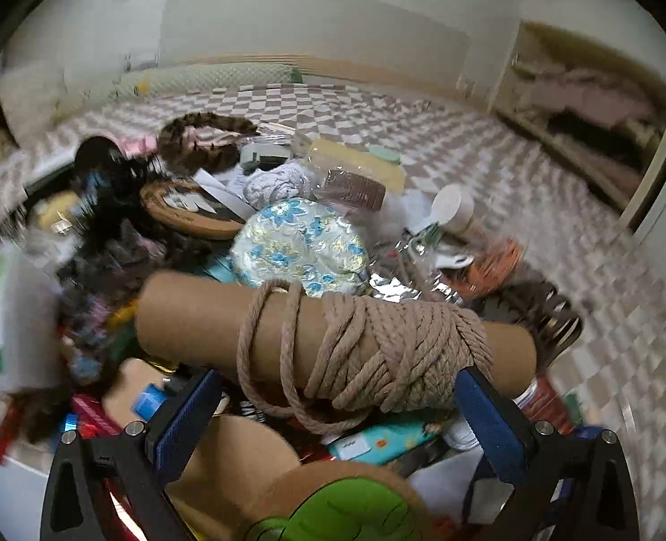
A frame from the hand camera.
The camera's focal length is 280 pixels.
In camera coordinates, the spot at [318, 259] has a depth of 178mm.
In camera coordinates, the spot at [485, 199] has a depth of 387mm.
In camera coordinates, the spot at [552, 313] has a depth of 138mm.
